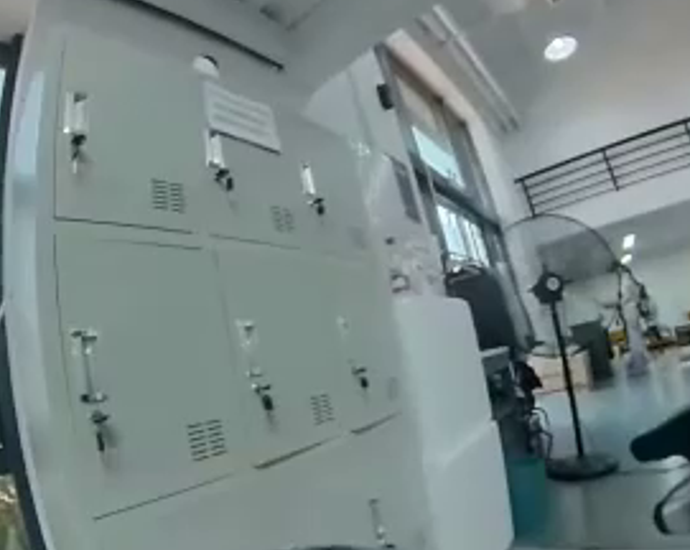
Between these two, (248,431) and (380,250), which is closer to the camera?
(248,431)

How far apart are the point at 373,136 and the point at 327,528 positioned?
2.381 m

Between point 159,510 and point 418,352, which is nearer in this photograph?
point 159,510

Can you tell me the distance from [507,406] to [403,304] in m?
1.409

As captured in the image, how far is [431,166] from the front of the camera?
13.885 ft

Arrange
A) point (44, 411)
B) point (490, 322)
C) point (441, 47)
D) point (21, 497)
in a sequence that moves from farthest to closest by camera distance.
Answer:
point (441, 47), point (490, 322), point (21, 497), point (44, 411)

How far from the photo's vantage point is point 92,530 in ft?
1.238

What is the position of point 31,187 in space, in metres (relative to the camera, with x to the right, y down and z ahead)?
(-0.481, -0.161, 0.507)

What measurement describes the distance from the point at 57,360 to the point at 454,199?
4.442 meters

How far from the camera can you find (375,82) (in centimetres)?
299.7

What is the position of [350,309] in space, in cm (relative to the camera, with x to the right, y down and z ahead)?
(1.3, 8.7, 98.0)

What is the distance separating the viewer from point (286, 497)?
0.634m

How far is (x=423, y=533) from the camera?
92.4cm

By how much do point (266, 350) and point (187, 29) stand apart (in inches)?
62.44

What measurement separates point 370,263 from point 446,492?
2.351 ft

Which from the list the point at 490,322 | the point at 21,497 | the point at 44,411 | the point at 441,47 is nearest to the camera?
the point at 44,411

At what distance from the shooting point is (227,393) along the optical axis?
62.6 centimetres

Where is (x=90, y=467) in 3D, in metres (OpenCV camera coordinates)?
(-0.349, 0.247, 0.413)

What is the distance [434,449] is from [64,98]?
121.2 cm

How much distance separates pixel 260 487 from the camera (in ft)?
1.976

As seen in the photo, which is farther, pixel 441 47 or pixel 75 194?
pixel 441 47

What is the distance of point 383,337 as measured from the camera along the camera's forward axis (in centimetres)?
106.1

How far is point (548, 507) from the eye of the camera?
1.477 metres
